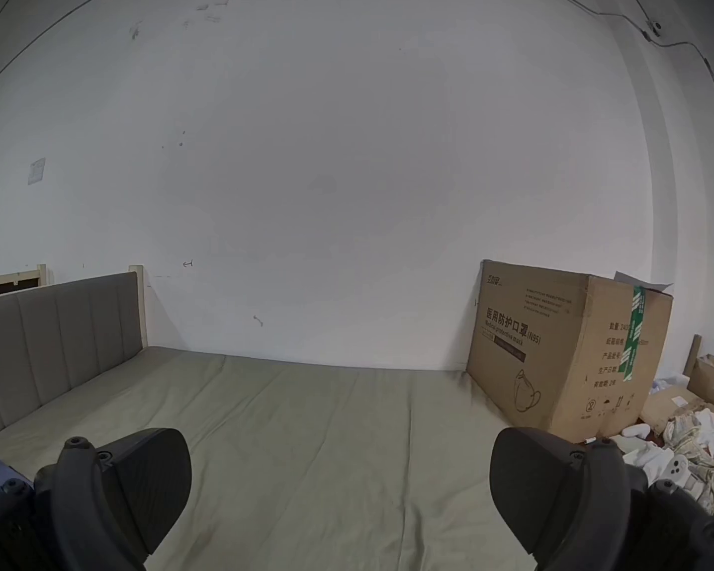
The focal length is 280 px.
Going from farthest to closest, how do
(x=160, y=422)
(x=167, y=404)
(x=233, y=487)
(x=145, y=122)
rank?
(x=145, y=122)
(x=167, y=404)
(x=160, y=422)
(x=233, y=487)

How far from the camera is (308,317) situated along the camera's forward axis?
3.710 feet

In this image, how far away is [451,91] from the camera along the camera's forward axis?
1.048 meters

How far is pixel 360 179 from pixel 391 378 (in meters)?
0.791

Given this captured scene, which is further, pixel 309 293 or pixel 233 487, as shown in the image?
pixel 309 293

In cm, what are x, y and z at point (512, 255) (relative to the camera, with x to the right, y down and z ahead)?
(69.9, -14.2, 115.2)

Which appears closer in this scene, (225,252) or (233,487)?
(233,487)

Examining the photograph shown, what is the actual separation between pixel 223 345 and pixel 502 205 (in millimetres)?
1374

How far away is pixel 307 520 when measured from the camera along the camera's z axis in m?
0.385

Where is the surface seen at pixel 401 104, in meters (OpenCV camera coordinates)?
(0.197, -0.773, 1.047)

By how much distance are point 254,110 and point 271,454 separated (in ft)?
4.126

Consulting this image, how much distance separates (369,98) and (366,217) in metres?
0.532

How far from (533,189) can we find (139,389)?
1780mm

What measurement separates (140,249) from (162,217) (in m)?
0.191

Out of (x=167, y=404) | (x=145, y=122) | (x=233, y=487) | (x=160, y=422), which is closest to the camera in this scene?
(x=233, y=487)

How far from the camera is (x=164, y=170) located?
3.315ft

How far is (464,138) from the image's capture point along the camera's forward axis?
107.8 cm

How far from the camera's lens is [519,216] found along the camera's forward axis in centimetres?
113.3

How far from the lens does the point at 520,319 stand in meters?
0.834

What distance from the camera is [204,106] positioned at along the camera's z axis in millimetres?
987

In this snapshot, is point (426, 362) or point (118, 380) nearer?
point (118, 380)

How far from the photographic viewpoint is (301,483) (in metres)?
0.479

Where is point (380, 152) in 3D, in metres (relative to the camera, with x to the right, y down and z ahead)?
(0.099, -0.541, 1.069)
